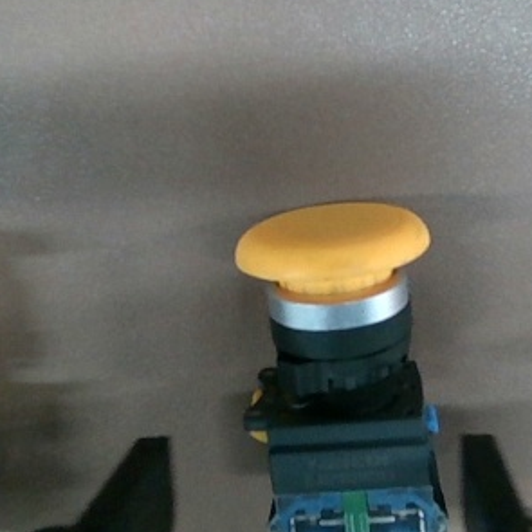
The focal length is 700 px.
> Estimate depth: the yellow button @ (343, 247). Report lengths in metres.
roughly 0.137 metres
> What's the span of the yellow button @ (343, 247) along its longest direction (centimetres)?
roughly 3.9 centimetres
